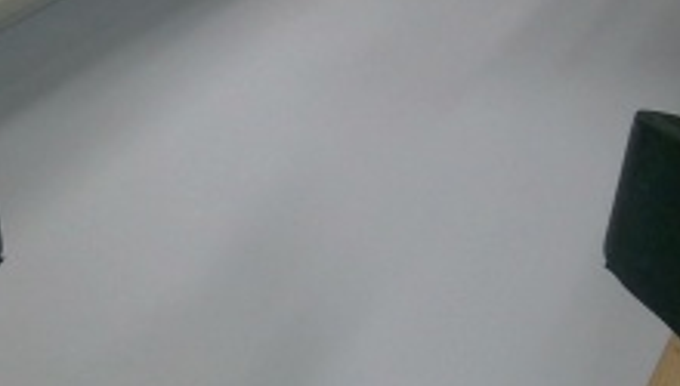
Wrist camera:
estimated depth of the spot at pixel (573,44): 31 centimeters
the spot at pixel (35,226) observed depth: 20 centimeters
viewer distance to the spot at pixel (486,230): 24 centimeters
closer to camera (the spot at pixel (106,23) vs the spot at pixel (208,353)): the spot at pixel (208,353)
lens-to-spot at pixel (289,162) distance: 24 centimeters
